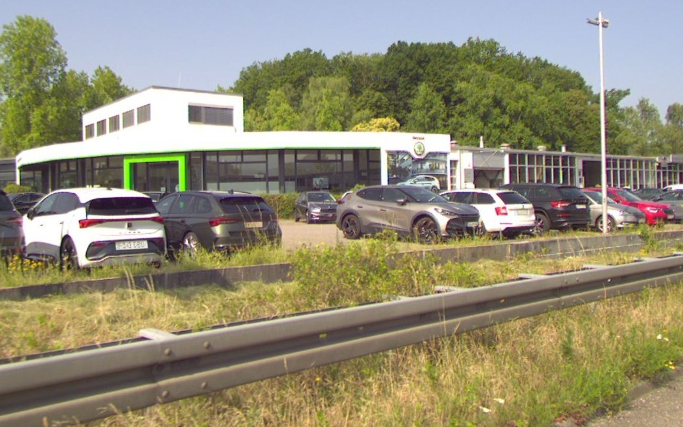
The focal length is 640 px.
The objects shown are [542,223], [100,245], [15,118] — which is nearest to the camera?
[100,245]

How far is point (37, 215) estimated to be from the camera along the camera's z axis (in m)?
12.2

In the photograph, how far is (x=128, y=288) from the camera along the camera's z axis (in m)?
9.09

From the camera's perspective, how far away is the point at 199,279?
10.0 metres

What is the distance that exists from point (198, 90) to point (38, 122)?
19.4 metres

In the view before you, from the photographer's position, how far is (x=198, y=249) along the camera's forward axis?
35.2ft

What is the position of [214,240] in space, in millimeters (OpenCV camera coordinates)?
(-2408, 483, 11997)

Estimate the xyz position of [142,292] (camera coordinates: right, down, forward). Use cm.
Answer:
(-282, 108, 887)

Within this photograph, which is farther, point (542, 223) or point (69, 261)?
point (542, 223)

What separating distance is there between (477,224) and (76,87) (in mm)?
63502

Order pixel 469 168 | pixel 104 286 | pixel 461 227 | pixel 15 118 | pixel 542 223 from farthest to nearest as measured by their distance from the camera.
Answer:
pixel 15 118
pixel 469 168
pixel 542 223
pixel 461 227
pixel 104 286

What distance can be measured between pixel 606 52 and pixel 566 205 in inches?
177

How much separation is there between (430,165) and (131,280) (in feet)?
104

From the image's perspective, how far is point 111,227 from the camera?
10.8m

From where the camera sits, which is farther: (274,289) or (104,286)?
(274,289)

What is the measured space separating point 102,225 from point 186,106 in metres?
45.1

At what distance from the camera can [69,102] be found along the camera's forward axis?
222 feet

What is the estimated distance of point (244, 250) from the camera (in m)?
11.3

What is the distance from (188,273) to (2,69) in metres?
62.4

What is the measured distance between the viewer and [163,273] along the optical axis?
31.6 feet

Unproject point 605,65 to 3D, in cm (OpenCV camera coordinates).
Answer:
(744, -406, 1921)

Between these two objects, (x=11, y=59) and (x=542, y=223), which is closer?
(x=542, y=223)

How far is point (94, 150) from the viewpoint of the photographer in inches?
1466
